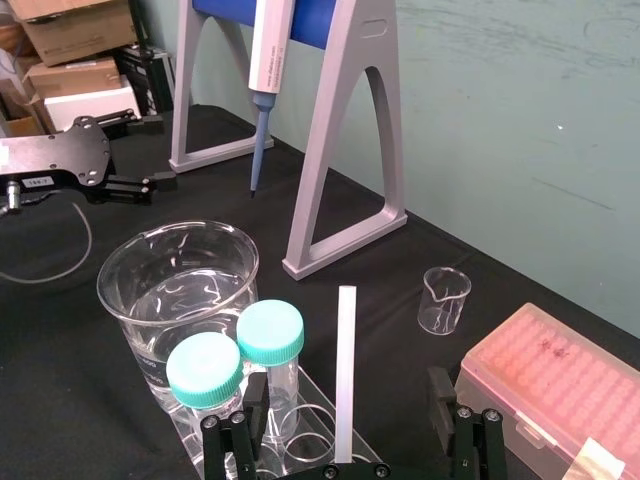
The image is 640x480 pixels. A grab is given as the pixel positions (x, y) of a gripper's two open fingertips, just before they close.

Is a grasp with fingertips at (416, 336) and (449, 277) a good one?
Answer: Yes

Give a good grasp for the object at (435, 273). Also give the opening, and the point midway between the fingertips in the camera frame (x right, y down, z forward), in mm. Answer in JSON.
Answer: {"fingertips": [[407, 296], [474, 317]], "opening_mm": 60, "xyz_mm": [103, 53, 350]}

